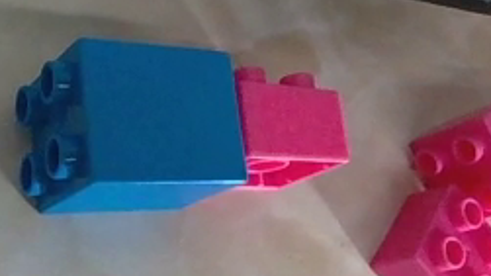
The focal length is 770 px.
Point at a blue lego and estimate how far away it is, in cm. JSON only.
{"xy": [132, 124], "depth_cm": 16.2}
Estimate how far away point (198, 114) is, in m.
0.172
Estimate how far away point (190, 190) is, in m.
0.173
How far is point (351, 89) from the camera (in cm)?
24.9
